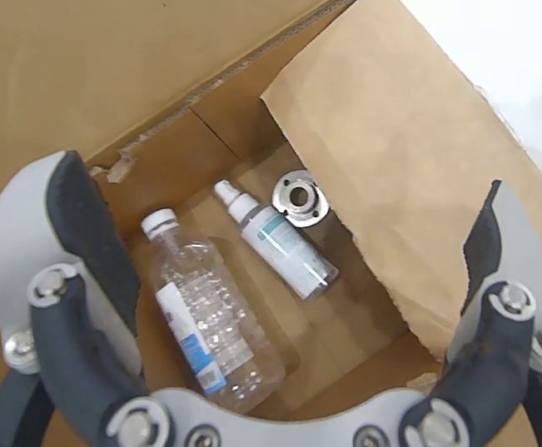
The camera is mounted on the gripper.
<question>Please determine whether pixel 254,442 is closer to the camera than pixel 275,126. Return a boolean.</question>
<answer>true</answer>
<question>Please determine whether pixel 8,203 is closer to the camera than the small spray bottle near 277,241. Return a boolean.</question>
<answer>true</answer>
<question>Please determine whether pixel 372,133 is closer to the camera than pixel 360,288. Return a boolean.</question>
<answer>true</answer>
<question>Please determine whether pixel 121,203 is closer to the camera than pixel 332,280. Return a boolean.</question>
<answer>true</answer>
